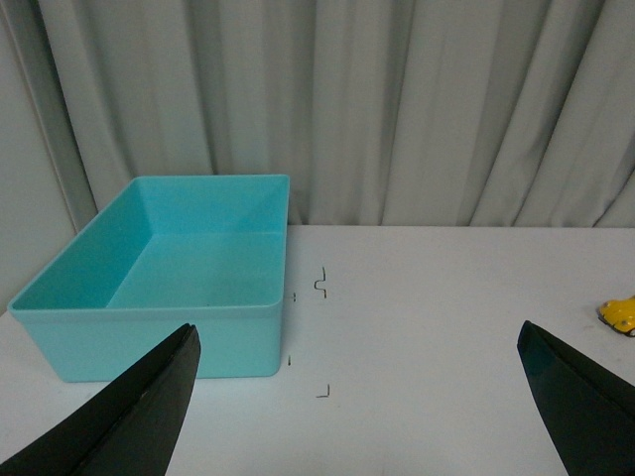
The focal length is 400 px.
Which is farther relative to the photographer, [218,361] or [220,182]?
[220,182]

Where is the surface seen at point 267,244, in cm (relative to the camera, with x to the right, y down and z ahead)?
(-7.8, 0.1, 62.5)

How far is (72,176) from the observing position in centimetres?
59.1

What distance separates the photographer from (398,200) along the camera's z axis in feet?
2.108

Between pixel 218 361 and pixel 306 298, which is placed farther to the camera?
pixel 306 298

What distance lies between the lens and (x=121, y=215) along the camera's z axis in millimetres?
551

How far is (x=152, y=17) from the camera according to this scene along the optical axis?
1.619 feet

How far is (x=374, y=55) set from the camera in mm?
522

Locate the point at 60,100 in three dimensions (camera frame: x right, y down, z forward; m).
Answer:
(-0.363, -0.202, 0.554)

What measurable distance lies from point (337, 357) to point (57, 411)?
0.281 metres

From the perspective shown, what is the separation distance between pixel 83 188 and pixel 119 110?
14.3cm

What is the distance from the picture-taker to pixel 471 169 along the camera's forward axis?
630 mm

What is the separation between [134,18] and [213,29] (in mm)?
101

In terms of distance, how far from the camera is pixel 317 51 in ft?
1.708

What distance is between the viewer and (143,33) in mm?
519

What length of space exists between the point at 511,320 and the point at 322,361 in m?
0.248

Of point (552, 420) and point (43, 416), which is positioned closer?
point (552, 420)
